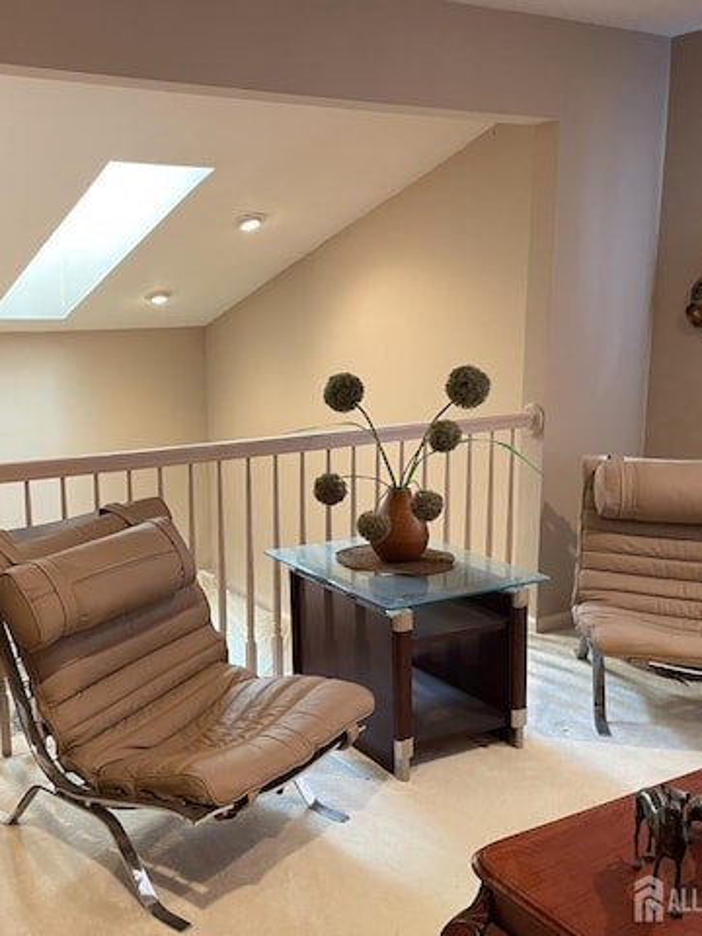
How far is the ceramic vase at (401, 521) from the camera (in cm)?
290.8
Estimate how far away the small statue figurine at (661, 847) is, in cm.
153.0
